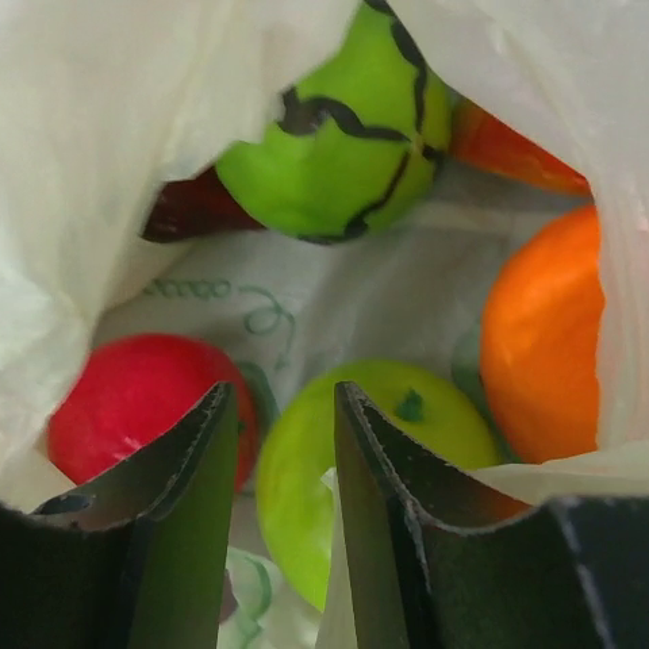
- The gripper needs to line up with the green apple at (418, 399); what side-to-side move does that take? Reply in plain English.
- Looks like 42mm to the right.
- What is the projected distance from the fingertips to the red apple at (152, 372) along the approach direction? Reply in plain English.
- Approx. 37mm.
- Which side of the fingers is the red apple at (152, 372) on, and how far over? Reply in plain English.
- 48mm to the left, approximately.
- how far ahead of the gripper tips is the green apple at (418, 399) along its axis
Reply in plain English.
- 19mm forward.
